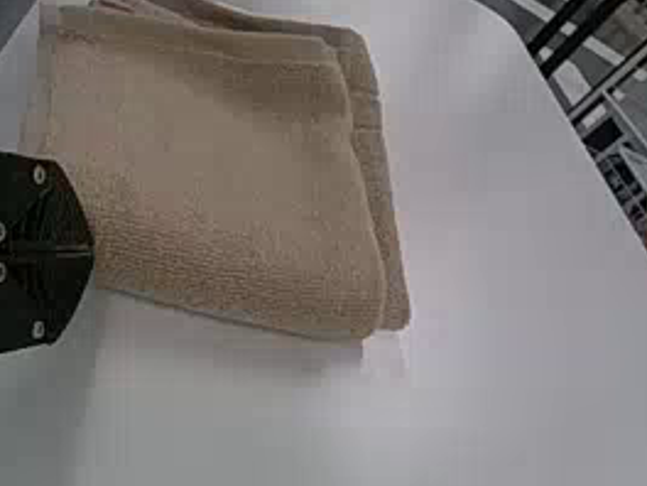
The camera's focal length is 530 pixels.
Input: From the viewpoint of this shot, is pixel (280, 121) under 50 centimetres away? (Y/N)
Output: Y.
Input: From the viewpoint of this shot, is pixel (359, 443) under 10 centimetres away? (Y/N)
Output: N.
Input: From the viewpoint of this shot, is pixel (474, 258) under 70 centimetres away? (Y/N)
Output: Y.
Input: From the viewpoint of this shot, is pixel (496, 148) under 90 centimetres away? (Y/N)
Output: Y.
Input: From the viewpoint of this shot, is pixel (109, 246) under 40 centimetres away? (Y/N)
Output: Y.
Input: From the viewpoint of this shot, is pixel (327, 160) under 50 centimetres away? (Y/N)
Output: Y.
